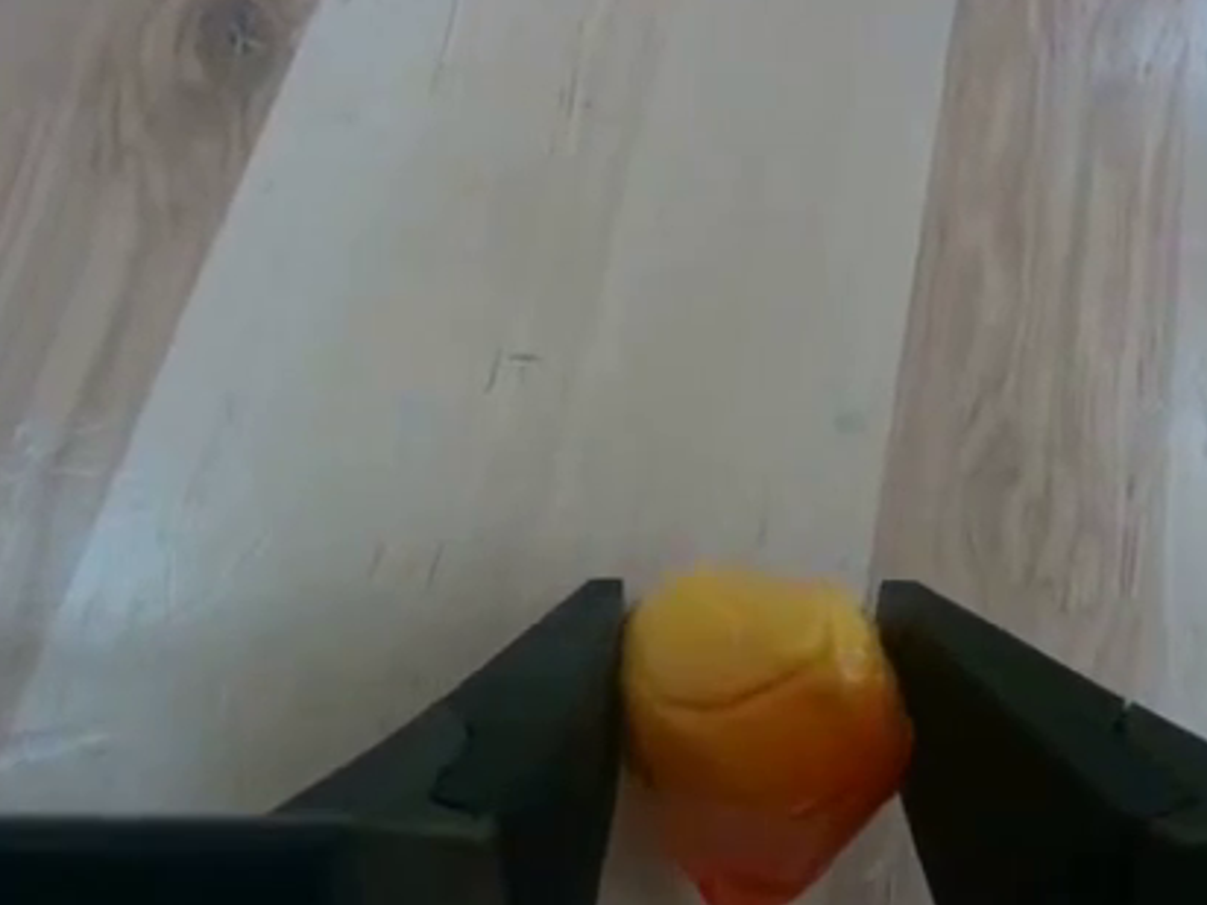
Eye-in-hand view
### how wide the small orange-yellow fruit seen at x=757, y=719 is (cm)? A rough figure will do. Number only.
3

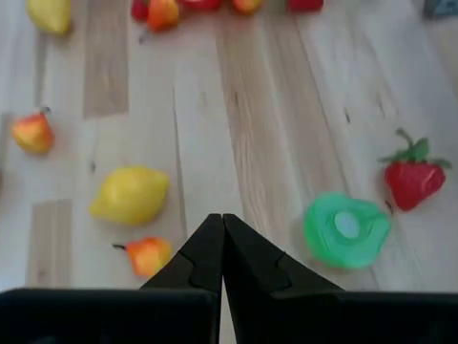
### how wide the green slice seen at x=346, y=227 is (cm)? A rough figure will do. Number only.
5

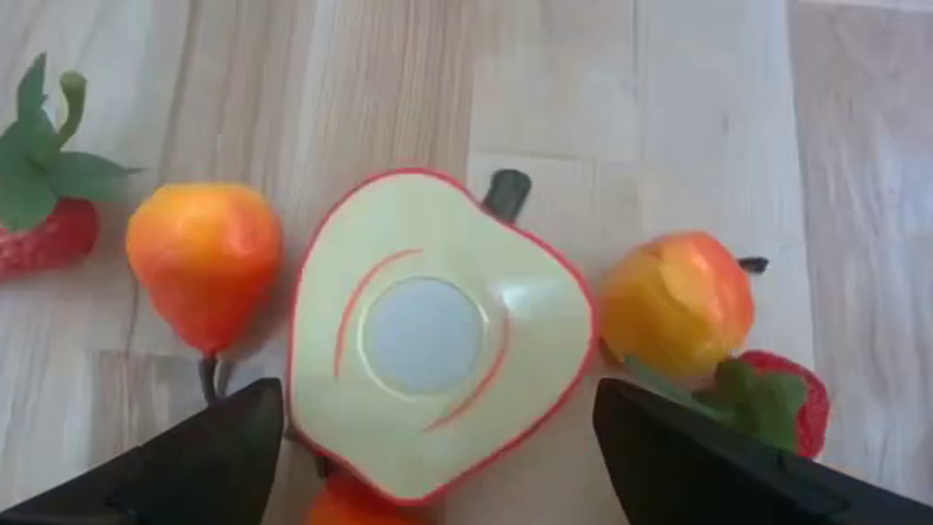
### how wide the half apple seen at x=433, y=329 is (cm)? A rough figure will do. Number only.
5

